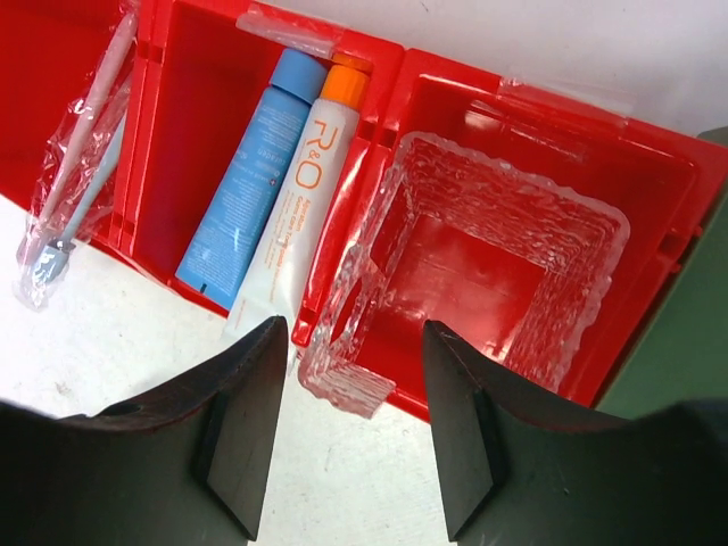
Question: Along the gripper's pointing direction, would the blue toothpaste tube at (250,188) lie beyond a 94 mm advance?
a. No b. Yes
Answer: b

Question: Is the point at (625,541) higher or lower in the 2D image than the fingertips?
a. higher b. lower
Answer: b

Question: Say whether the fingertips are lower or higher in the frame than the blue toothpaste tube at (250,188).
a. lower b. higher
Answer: a

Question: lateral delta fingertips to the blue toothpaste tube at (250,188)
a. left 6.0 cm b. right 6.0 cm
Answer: a

